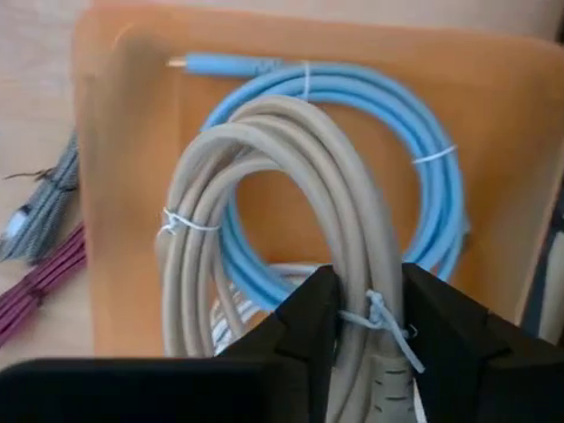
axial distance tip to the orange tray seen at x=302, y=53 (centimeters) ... 12
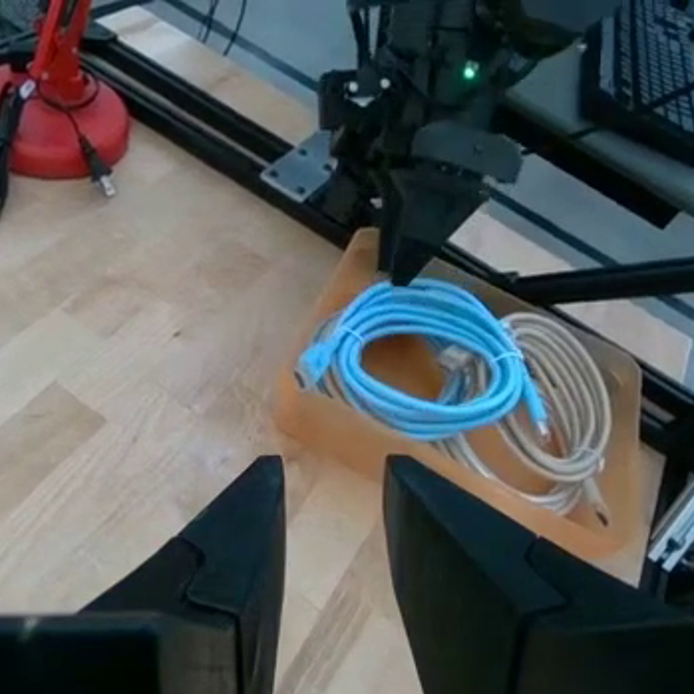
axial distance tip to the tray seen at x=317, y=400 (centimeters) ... 31
